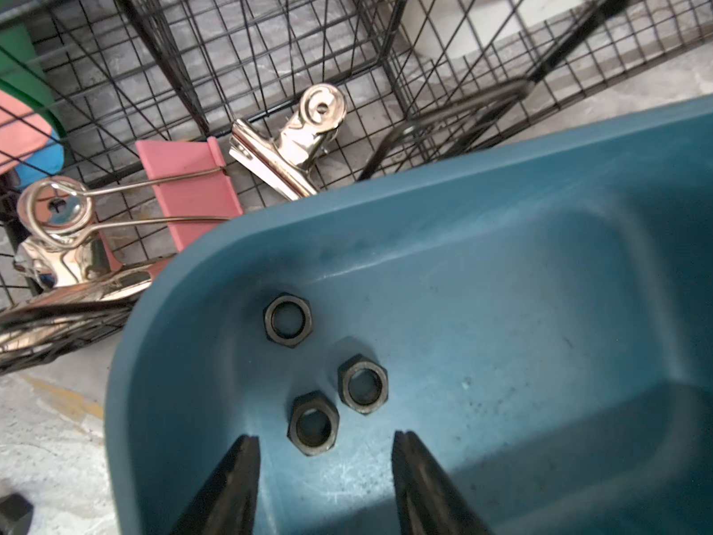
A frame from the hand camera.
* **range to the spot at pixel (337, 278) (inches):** 5.4
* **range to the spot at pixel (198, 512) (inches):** 2.3
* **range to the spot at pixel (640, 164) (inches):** 4.8
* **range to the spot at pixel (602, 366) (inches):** 6.3
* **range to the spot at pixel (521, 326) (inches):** 6.0
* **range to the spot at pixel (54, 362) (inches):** 4.6
